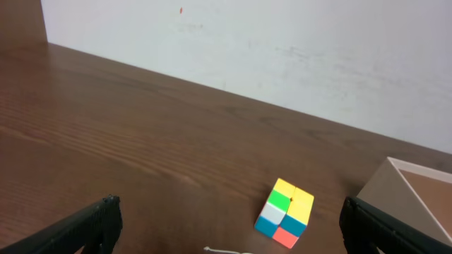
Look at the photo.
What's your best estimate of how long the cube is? I'd say 6.8cm.
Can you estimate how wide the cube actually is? I'd put it at 4.8cm.
